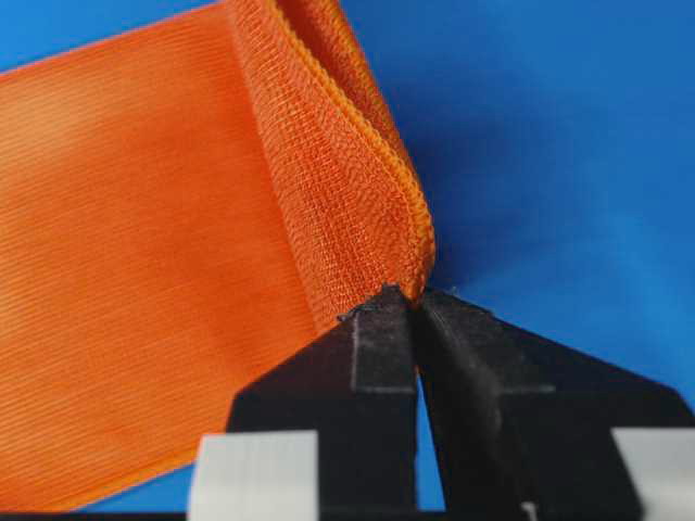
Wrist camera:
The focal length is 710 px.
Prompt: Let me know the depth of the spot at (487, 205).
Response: Approximately 25.1 cm

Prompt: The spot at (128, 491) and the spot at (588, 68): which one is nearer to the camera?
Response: The spot at (128, 491)

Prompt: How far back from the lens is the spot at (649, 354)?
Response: Approximately 24.2 cm

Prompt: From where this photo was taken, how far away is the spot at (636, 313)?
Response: Approximately 24.4 cm

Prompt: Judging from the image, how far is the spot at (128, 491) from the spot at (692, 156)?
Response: Approximately 22.3 cm

